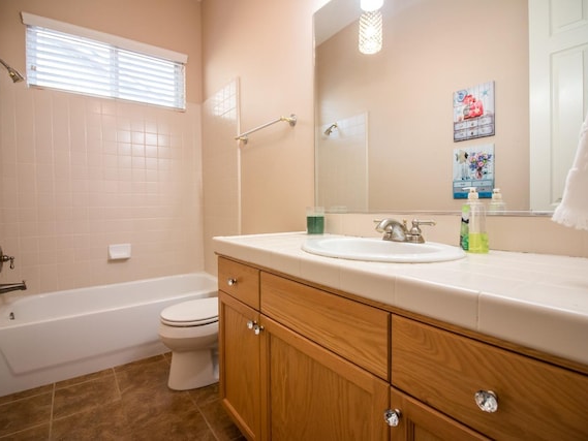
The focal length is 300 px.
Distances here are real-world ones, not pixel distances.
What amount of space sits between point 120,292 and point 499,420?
2.64m

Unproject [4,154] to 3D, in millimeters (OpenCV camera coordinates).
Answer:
(-2003, -458, 2021)

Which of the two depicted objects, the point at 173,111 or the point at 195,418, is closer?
the point at 195,418

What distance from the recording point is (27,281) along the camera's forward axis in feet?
6.92

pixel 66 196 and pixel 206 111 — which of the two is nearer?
pixel 66 196

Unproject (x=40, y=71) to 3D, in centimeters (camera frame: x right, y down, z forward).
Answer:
(-185, -109, 214)

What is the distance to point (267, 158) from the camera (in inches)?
75.3

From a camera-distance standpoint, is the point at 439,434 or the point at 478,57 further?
the point at 478,57

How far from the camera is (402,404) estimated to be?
1.89 feet

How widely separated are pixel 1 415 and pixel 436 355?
6.71ft

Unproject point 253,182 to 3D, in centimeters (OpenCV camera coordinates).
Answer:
(-28, -26, 206)

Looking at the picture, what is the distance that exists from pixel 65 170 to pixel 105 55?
993 mm

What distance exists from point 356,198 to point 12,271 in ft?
7.90

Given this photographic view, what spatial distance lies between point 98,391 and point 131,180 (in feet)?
5.17

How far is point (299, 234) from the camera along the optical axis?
1.49m

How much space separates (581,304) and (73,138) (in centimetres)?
288

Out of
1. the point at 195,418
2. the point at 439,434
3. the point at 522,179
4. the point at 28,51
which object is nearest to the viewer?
the point at 439,434

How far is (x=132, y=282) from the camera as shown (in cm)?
249

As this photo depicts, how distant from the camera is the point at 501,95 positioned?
0.93 metres

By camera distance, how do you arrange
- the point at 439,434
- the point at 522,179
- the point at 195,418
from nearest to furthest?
the point at 439,434 → the point at 522,179 → the point at 195,418

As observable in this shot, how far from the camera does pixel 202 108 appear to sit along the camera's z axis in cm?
280

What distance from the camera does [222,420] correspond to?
141 centimetres

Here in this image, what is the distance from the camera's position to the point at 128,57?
2.47m
